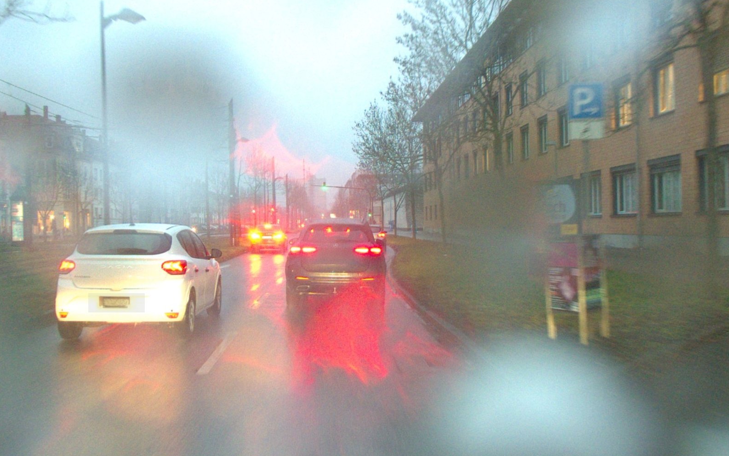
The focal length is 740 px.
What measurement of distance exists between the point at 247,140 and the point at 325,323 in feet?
106

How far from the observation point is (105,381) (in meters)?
8.59

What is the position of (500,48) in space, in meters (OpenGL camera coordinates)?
(1.63, 2.05, -8.95)

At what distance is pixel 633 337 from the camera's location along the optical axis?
891 centimetres

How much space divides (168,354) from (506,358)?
3937 millimetres

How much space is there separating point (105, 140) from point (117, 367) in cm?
1003

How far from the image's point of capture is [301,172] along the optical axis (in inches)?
507

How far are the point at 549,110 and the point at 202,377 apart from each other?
202 inches

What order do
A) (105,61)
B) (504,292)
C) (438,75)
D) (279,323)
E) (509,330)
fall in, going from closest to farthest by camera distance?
(509,330), (279,323), (504,292), (105,61), (438,75)

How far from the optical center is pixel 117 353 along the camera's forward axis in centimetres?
866

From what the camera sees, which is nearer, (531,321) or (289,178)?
(531,321)

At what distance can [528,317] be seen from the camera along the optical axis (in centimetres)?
1143

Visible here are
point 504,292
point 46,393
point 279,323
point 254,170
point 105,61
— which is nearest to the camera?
point 46,393

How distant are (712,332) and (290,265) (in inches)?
262

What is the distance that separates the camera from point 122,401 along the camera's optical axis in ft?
28.3

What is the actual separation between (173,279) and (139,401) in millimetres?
1421

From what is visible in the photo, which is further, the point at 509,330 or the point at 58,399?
the point at 509,330

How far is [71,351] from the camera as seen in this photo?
28.3 ft

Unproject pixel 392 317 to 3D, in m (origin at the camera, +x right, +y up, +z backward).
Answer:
(0.48, -1.47, -12.84)

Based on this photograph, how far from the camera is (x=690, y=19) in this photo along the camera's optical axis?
336 inches

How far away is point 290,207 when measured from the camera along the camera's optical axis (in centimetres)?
1281

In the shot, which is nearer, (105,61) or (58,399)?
(58,399)

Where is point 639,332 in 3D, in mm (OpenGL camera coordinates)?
(3484, -1261, -9519)
